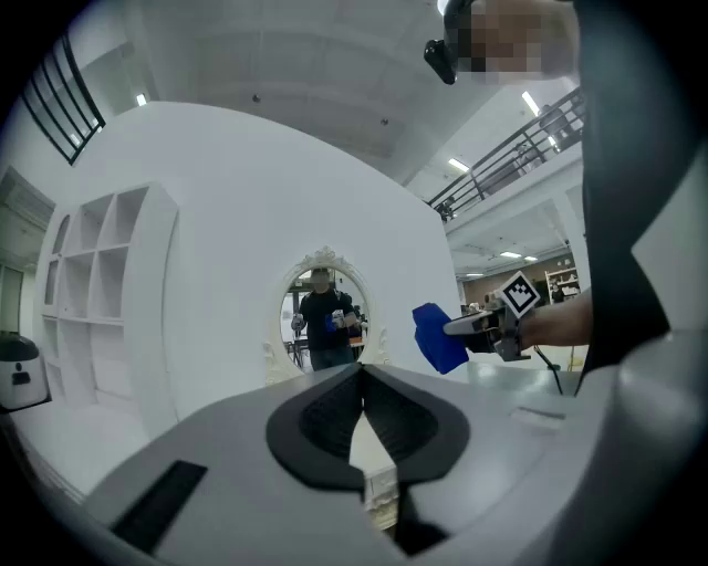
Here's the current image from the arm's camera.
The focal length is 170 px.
Input: I'd like the distance from the camera to the cloth at (x=438, y=336). It may not be in the frame, in which case answer 'missing'.
Output: around 30.6 cm
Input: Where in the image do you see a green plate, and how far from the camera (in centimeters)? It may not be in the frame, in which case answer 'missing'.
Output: missing
